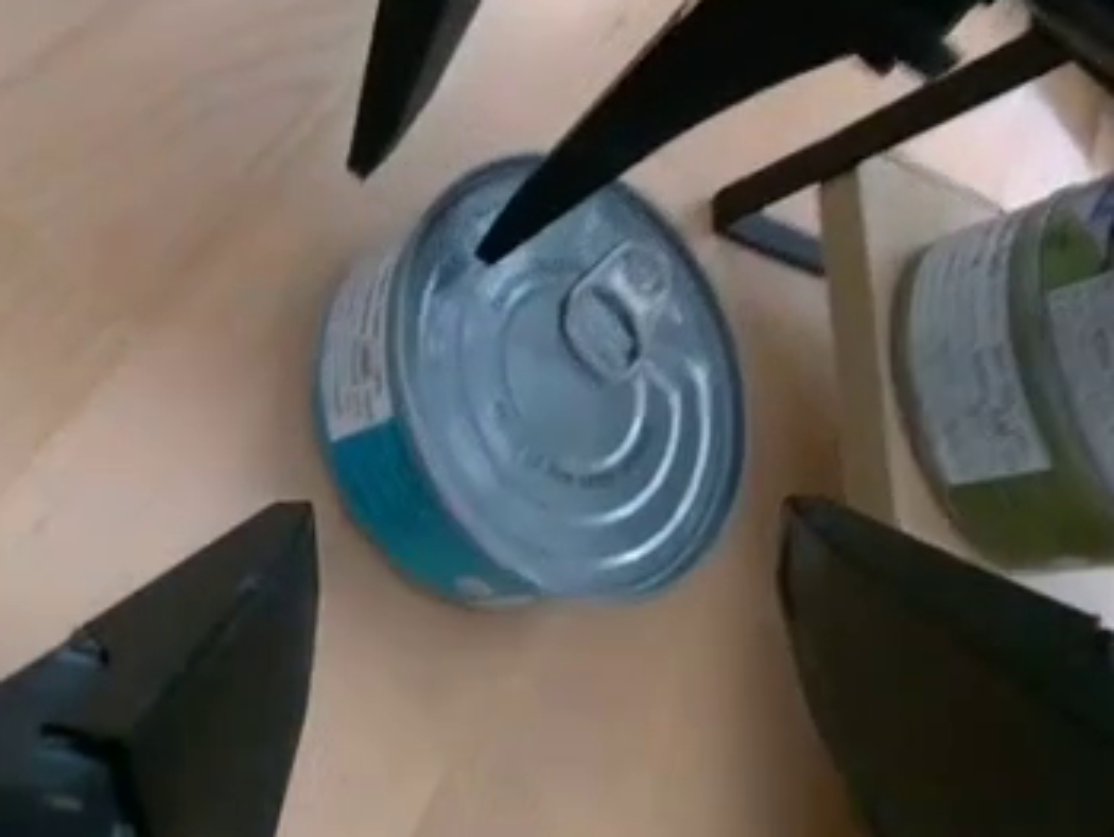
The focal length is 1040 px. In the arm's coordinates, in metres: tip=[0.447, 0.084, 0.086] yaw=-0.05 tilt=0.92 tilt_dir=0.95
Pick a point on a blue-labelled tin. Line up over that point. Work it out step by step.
Blue-labelled tin: at (526, 377)
Going straight down, the gripper lands at: (207, 636)
Error right in the picture ≈ 0.042 m
Error up in the picture ≈ 0.045 m
Picture right, in the arm's axes = (cos(yaw), sin(yaw)) = (cos(-0.05), sin(-0.05)) = (0.999, -0.050)
Picture up, in the arm's axes = (-sin(yaw), cos(yaw)) = (0.050, 0.999)
Move = error right * picture right + error up * picture up = 0.042 * (0.999, -0.050) + 0.045 * (0.050, 0.999) = (0.044, 0.043) m
Goal = tip + move = (0.447, 0.084) + (0.044, 0.043) = (0.491, 0.127) m
Length of the move = sqrt(0.044^2 + 0.043^2) = 0.062 m
Already lined up (within 0.02 m)? 0.062 >= 0.02, so no
